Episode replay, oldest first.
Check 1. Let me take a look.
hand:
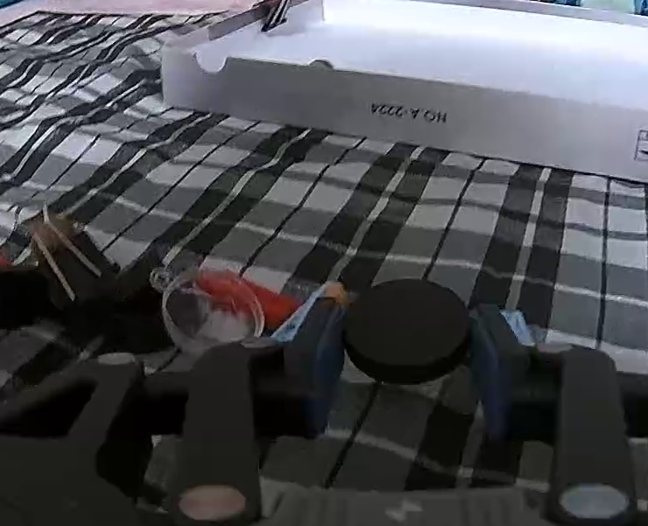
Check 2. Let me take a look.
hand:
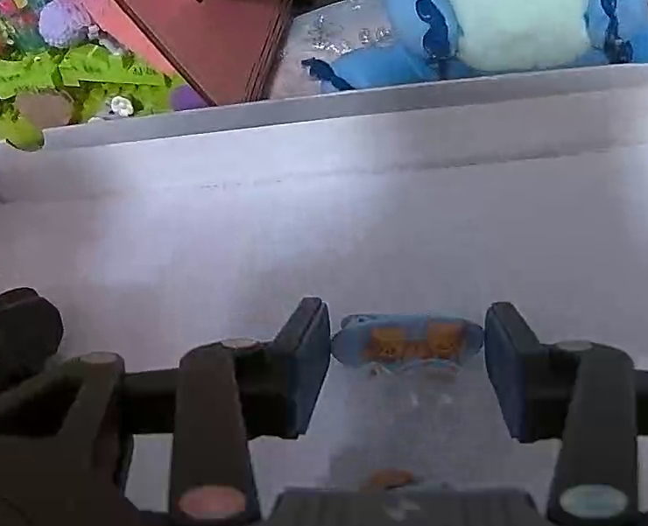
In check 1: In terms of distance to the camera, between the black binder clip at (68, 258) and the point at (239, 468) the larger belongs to the black binder clip at (68, 258).
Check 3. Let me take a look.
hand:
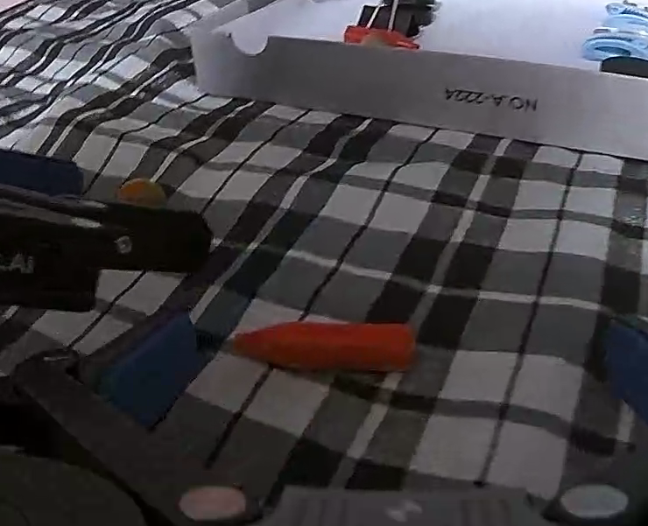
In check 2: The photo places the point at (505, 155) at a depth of 21 cm.
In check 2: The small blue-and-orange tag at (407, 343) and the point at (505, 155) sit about 8 cm from each other.
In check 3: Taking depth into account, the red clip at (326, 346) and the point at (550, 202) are 10 cm apart.
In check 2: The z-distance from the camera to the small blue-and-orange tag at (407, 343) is 16 cm.
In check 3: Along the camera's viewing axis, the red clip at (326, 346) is 17 cm out.
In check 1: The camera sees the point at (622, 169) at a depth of 27 cm.
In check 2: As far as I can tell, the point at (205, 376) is 9 cm from the camera.
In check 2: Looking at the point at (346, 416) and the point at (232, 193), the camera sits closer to the point at (346, 416).
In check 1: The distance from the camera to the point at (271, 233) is 25 cm.
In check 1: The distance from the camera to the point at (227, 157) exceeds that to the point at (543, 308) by 10 cm.
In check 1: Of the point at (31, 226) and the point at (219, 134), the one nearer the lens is the point at (31, 226).
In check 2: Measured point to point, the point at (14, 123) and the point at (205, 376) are 22 cm apart.
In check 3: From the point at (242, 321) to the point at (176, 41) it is 23 cm.
